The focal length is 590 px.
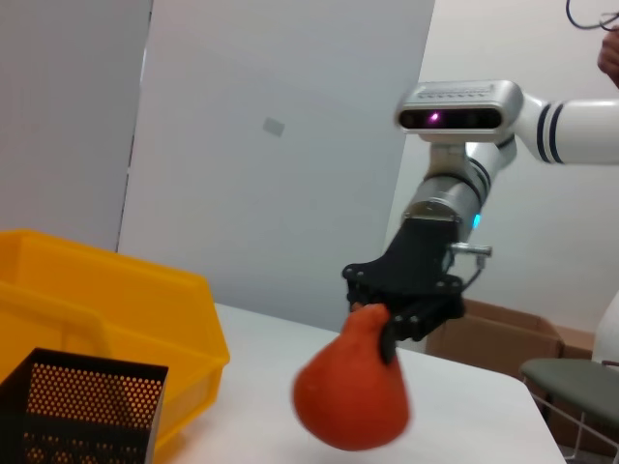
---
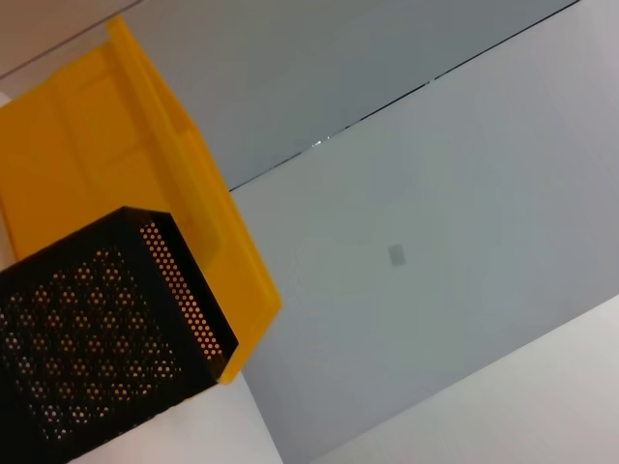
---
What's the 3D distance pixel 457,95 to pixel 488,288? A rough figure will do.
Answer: roughly 1 ft
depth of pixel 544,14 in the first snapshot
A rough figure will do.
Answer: roughly 8 ft
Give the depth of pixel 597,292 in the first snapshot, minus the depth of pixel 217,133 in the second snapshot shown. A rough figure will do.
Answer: 7 ft
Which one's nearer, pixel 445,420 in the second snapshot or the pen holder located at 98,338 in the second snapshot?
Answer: the pen holder located at 98,338 in the second snapshot
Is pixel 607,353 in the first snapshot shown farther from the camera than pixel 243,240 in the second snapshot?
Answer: yes
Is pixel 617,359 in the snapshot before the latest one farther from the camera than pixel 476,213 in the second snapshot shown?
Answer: yes
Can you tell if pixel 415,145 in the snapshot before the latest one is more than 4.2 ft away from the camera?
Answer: yes
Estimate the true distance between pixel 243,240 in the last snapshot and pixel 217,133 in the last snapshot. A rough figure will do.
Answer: roughly 1 ft
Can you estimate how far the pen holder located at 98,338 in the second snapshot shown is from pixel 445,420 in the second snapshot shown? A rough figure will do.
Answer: roughly 4 ft
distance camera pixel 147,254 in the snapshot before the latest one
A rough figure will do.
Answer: roughly 3 ft
